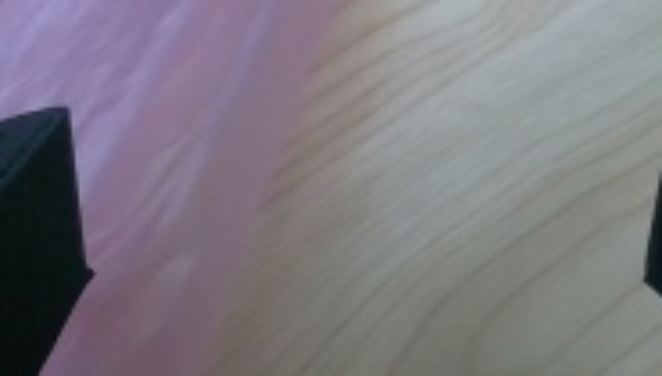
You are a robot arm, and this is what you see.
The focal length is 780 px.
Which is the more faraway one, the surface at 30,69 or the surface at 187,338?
the surface at 30,69
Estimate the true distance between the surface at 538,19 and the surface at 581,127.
2.5 centimeters
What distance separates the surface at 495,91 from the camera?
15.6 centimeters
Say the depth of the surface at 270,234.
15.2 centimeters
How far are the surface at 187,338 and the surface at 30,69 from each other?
7.5 centimeters
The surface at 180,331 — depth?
14.7 centimeters
